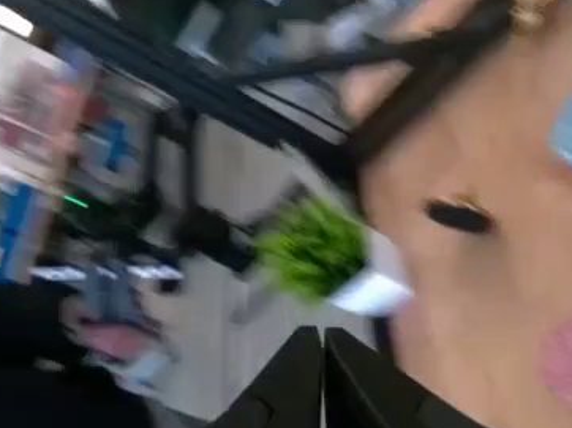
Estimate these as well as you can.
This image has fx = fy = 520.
Depth-wise, along the approach, the plant at 313,247 lies in front of the fingers by thirty-six centimetres.
